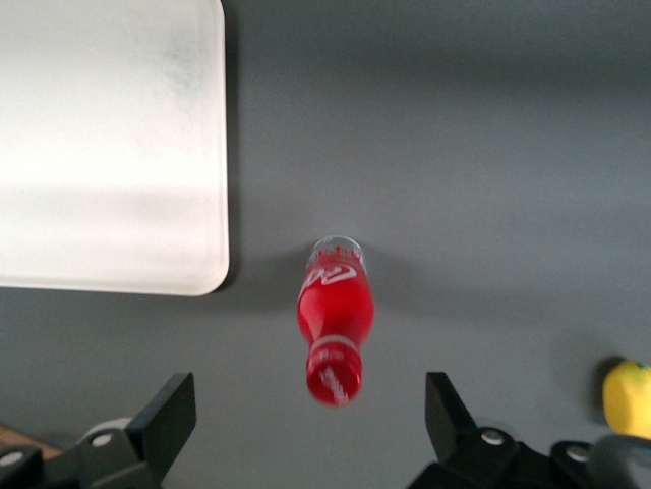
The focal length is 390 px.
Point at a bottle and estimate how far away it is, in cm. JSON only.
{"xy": [333, 310], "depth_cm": 22.8}
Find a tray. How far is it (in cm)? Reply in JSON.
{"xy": [101, 153], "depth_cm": 33.6}
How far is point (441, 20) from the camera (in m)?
0.31
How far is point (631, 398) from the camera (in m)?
0.36
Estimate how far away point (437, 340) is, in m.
0.39
